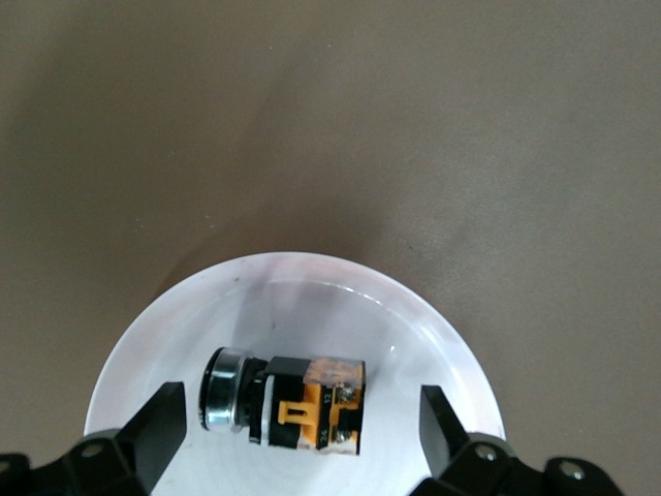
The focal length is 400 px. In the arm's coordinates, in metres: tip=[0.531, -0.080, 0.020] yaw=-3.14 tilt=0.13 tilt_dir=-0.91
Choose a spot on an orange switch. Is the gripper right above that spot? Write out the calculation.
Orange switch: pixel (301, 404)
Going straight down, the gripper lands at: (306, 395)
Error right in the image ≈ -0.001 m
Error up in the image ≈ 0.000 m
Image right, in the arm's axes = (cos(yaw), sin(yaw)) = (cos(-3.14), sin(-3.14)) = (-1.000, -0.002)
Image up, in the arm's axes = (-sin(yaw), cos(yaw)) = (0.002, -1.000)
Move = error right · image right + error up · image up = -0.001 · (-1.000, -0.002) + 0.000 · (0.002, -1.000) = (0.001, 0.000) m
Goal = tip + move = (0.531, -0.080) + (0.001, 0.000) = (0.532, -0.080) m
Length of the move = √(0.001² + 0.000²) = 0.001 m
Lined up (within 0.02 m)? 0.001 < 0.02, so yes
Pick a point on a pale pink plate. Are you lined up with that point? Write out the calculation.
Pale pink plate: pixel (311, 295)
Going straight down, the gripper lands at: (306, 395)
Error right in the image ≈ 0.000 m
Error up in the image ≈ 0.039 m
Image right, in the arm's axes = (cos(yaw), sin(yaw)) = (cos(-3.14), sin(-3.14)) = (-1.000, -0.002)
Image up, in the arm's axes = (-sin(yaw), cos(yaw)) = (0.002, -1.000)
Move = error right · image right + error up · image up = 0.000 · (-1.000, -0.002) + 0.039 · (0.002, -1.000) = (0.000, -0.039) m
Goal = tip + move = (0.531, -0.080) + (0.000, -0.039) = (0.531, -0.119) m
Length of the move = √(0.000² + (-0.039)²) = 0.039 m
Lined up (within 0.02 m)? 0.039 ≥ 0.02, so no
